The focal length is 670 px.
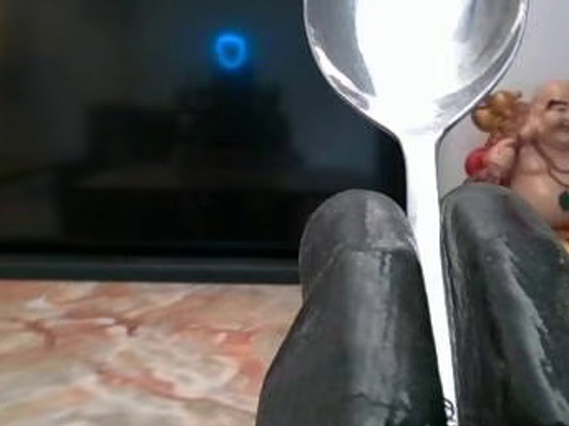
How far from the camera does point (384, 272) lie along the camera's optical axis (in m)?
0.071

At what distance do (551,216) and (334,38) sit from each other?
3.686ft

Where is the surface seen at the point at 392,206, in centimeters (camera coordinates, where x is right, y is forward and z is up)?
(1.5, 9.2, 0.1)

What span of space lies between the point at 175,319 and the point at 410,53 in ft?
2.122

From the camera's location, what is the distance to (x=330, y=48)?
120 millimetres

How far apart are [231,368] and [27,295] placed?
0.338 meters

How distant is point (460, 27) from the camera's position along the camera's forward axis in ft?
0.376

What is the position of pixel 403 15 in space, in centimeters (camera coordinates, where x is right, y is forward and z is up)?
(2.1, 11.7, 3.5)

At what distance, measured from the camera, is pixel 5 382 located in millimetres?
572

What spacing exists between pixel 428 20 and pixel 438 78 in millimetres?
11

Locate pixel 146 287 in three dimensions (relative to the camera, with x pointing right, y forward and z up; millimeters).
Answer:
(-173, 846, -94)

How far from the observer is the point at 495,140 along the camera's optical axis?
118.8 centimetres

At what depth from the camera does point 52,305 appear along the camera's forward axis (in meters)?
0.776

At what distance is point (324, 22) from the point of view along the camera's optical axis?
0.121 m

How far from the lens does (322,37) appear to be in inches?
4.76

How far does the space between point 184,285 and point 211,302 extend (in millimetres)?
76

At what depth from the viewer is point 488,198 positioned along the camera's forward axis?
0.089 m
